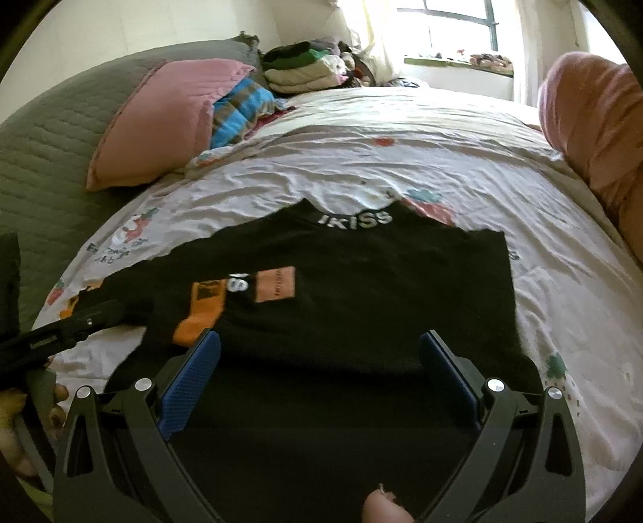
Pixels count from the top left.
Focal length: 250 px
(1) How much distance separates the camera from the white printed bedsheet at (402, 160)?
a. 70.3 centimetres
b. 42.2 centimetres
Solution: b.
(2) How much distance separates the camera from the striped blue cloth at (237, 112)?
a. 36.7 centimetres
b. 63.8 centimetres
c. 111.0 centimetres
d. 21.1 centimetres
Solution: b.
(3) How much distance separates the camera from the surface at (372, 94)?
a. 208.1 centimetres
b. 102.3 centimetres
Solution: b.
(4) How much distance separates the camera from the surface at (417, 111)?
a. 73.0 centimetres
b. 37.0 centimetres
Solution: a.
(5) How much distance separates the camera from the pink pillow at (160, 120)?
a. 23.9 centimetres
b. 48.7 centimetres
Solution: b.
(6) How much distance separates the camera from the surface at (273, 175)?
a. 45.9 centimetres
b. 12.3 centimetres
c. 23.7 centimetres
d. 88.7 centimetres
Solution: a.
